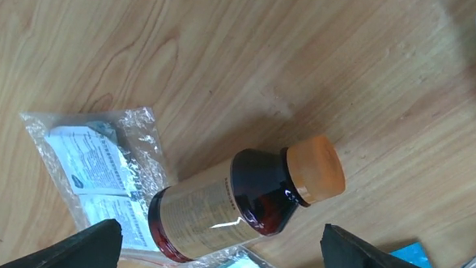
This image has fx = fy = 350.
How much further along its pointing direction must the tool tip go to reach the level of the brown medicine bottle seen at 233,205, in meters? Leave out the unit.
0.013
